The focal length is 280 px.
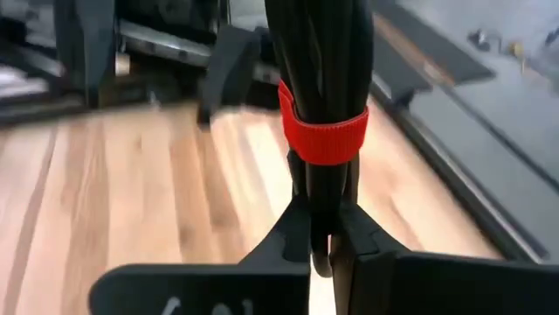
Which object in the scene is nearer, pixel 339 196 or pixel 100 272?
pixel 339 196

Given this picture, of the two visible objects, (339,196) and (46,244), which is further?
(46,244)

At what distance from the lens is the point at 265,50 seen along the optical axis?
0.595ft

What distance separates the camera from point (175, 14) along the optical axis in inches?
7.00

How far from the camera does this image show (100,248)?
1.167 feet

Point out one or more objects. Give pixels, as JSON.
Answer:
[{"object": "black cable", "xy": [319, 79]}]

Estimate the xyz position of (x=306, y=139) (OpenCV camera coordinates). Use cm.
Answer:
(0.7, -0.5, 7.9)

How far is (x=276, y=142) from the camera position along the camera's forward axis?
488mm

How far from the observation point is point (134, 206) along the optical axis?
39.7cm

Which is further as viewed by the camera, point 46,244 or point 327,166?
point 46,244

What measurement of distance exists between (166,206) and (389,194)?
33.2 centimetres

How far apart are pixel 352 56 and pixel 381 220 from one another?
14.77 inches

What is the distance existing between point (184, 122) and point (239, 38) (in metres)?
0.374

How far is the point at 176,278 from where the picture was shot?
0.033 meters

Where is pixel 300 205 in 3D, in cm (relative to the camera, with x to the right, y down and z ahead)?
(0.6, 1.5, 9.2)

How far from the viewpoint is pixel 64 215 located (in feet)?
1.252

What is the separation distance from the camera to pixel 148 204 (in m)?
0.399
